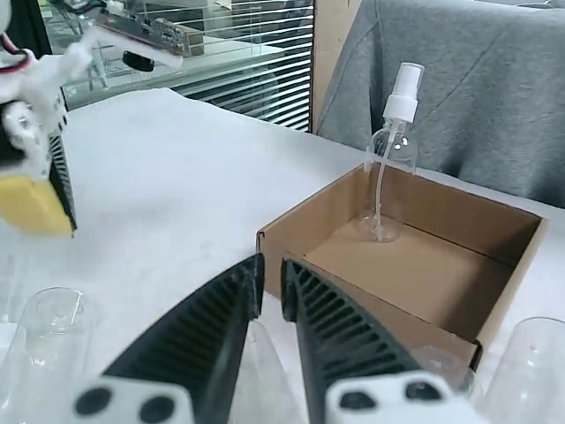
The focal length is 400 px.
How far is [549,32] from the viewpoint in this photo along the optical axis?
0.354 m

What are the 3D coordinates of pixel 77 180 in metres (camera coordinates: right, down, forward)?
(-0.228, -0.034, 0.428)

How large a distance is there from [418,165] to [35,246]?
1.376 feet

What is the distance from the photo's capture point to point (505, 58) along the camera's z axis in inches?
15.22

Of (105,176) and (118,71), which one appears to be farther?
(118,71)

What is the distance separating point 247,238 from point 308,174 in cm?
14.2

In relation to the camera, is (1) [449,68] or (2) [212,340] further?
(1) [449,68]

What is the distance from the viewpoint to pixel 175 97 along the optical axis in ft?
2.197

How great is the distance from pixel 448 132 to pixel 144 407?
0.460 meters

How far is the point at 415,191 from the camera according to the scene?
0.356 m

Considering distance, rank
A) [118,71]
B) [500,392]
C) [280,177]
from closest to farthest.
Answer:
[500,392] < [280,177] < [118,71]

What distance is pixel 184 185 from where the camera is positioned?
0.433m

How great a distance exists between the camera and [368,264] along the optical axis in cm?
33.1

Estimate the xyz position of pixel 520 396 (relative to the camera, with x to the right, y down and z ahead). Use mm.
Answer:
(135, 108, 234)

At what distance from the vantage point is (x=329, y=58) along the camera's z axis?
3.582 ft

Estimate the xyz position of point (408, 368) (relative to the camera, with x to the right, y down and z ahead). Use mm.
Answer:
(24, 32, 81)

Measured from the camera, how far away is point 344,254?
13.38 inches

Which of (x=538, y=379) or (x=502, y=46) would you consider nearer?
(x=538, y=379)

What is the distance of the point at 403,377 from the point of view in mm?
77

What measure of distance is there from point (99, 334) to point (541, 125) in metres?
0.431

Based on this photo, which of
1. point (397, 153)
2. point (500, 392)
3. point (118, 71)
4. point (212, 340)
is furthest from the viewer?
point (118, 71)

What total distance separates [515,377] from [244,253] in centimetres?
21.2

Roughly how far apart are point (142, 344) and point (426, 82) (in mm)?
444
